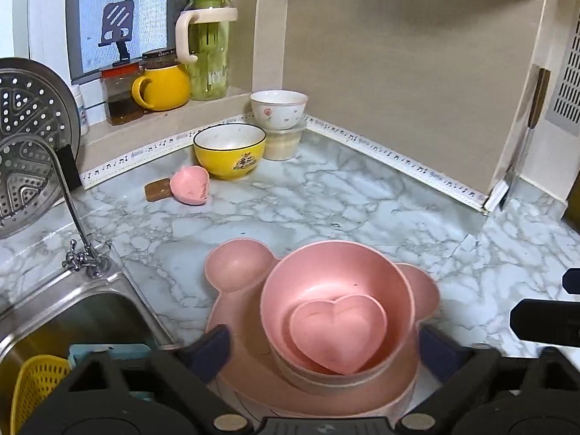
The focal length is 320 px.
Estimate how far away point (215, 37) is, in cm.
48.6
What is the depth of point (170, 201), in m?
0.499
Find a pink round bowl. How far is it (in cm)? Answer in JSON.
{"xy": [328, 279], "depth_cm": 28.0}
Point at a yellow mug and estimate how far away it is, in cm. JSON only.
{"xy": [163, 85], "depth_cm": 46.1}
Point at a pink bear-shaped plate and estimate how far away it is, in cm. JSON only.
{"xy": [239, 266], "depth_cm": 33.6}
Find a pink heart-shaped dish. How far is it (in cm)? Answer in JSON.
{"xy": [339, 332], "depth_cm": 26.6}
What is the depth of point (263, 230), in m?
0.464
